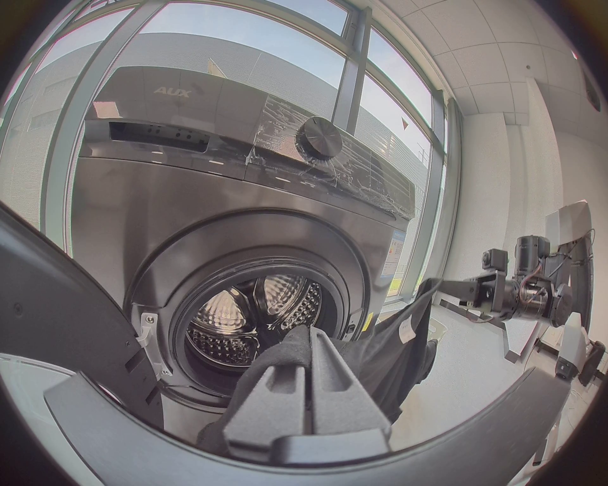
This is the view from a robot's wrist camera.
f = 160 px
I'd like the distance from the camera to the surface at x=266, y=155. 16.7 centimetres
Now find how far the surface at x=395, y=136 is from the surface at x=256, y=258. 162.1 centimetres
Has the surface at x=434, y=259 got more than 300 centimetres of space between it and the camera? no
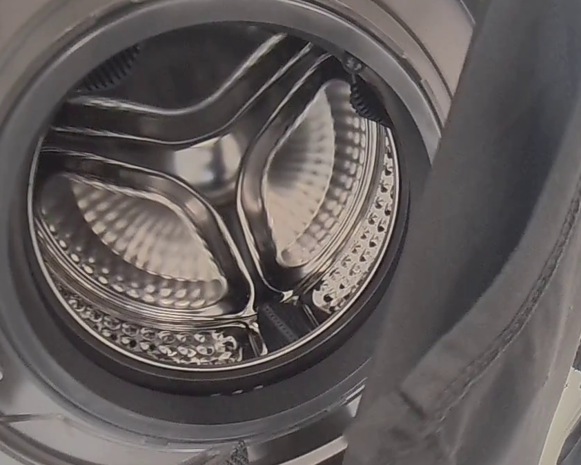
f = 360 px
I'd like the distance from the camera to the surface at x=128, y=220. 49.3 centimetres
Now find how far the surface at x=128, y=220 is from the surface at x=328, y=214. 29.5 centimetres
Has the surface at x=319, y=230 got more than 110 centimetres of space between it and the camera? no
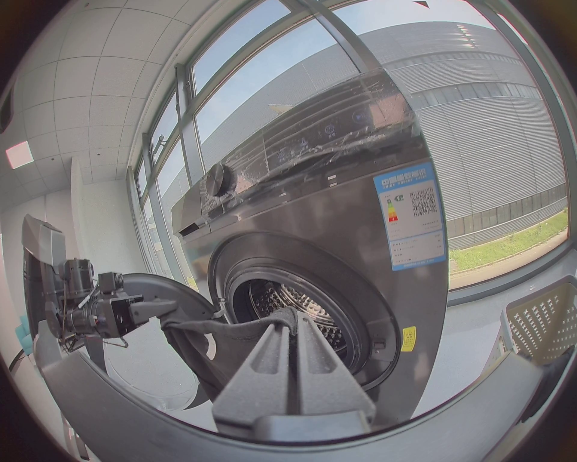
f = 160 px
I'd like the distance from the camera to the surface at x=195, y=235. 34.9 centimetres
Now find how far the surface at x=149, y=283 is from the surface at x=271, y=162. 39.4 centimetres
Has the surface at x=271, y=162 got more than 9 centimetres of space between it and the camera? yes
